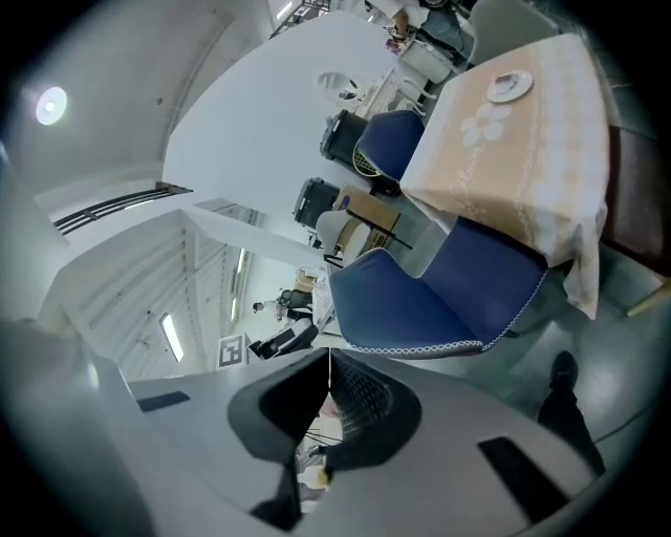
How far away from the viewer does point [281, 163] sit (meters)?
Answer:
1.986 m
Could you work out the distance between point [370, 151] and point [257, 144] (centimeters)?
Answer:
202.2 cm
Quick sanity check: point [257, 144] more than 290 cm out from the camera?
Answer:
No
